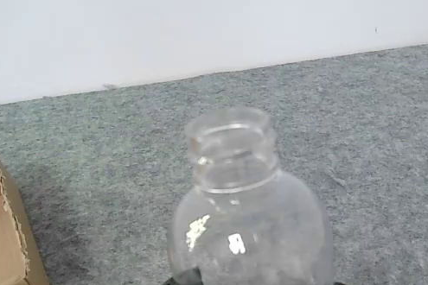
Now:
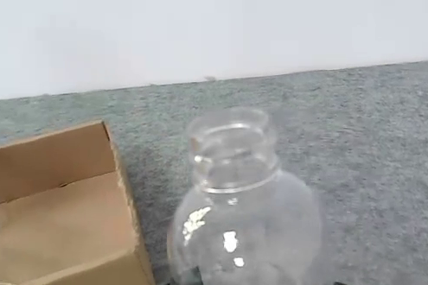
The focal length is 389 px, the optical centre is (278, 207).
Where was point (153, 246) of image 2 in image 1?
[54, 269]
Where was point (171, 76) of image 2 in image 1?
[66, 87]
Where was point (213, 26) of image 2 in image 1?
[104, 32]
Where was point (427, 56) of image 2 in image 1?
[325, 53]
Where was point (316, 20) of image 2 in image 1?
[212, 22]
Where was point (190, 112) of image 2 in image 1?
[89, 123]
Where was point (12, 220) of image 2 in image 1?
out of view
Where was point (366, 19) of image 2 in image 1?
[261, 20]
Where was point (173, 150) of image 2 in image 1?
[72, 165]
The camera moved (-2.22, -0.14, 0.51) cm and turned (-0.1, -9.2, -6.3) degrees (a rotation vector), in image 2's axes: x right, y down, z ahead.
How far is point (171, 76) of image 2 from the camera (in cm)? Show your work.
Match in image 1: (66, 87)
Lens distortion: small
With the camera's turn undone = (66, 87) rotated by (0.1, 9.2, 6.3) degrees = (154, 77)
Parallax in x = 154 − 171 = -17 px
Pixels from centre = 154 − 278 = -124 px
Depth = (focal length × move right − pixels from centre × move ahead) / parallax = (389 × (-2.22) − (-124) × 0.51) / (-17) = (-863.58 − (-63.24)) / (-17) = -800.34 / (-17) = 47.1 cm
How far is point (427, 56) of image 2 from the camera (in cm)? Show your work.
Match in image 1: (325, 53)
Lens distortion: small
With the camera's turn undone = (325, 53) rotated by (0.1, 9.2, 6.3) degrees = (408, 56)
Parallax in x = 408 − 427 = -19 px
Pixels from centre = 408 − 278 = 130 px
Depth = (focal length × move right − pixels from centre × move ahead) / parallax = (389 × (-2.22) − 130 × 0.51) / (-19) = (-863.58 − 66.3) / (-19) = -929.88 / (-19) = 48.9 cm
